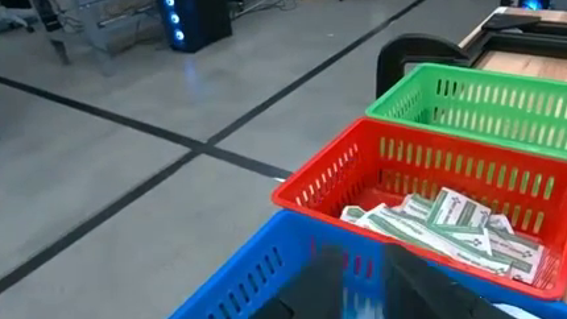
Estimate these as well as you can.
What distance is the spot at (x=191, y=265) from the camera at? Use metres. 1.509 m.
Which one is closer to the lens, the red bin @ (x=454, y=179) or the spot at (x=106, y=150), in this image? The red bin @ (x=454, y=179).
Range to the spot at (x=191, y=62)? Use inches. 129.2 in.
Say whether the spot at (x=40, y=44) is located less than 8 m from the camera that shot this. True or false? True.
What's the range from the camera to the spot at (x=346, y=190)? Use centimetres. 30.3 cm.
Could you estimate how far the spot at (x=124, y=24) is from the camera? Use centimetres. 351.2 cm.
